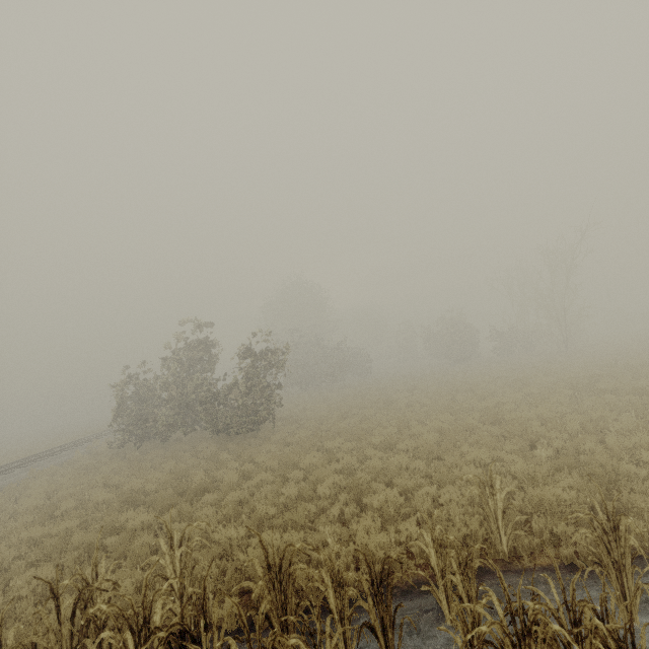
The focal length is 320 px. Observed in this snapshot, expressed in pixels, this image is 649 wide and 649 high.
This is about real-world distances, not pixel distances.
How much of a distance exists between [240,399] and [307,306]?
34.9 metres

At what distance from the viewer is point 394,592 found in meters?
5.01

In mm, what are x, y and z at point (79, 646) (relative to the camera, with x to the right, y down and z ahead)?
(-2637, 3467, 3494)

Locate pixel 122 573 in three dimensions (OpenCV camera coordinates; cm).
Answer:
(-378, 465, 606)

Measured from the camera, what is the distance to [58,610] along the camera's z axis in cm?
373

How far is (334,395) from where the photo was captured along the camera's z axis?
92.7 feet

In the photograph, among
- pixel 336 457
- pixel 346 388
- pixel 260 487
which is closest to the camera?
pixel 260 487

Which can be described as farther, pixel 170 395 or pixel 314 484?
pixel 170 395

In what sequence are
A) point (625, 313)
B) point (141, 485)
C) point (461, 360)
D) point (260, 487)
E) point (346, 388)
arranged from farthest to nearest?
1. point (625, 313)
2. point (461, 360)
3. point (346, 388)
4. point (141, 485)
5. point (260, 487)

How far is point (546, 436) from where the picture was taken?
9.52 meters

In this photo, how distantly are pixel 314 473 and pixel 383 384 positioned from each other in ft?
74.5

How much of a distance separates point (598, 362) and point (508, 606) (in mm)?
24193

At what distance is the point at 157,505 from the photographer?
30.3ft

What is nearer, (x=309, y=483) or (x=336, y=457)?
(x=309, y=483)

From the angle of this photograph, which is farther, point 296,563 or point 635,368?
point 635,368

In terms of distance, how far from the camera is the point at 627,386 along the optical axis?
43.2 ft

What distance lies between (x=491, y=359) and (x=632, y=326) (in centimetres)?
3309

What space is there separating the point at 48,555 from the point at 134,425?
12157mm

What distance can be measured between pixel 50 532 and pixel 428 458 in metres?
10.7

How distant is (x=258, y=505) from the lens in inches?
321

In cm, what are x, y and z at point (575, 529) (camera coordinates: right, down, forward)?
(423, 346, 547)
